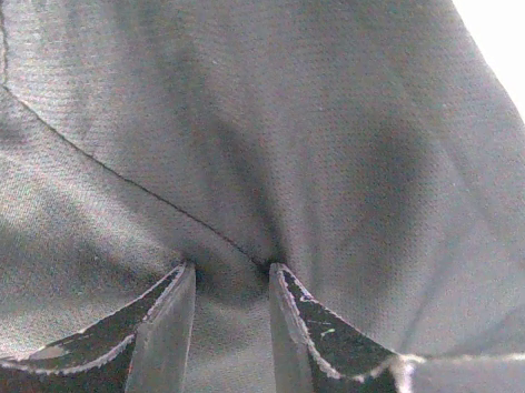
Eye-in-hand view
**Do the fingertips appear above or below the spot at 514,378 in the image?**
above

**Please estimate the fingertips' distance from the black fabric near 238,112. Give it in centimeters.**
approx 5 centimeters

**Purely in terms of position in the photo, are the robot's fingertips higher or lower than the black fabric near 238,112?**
lower

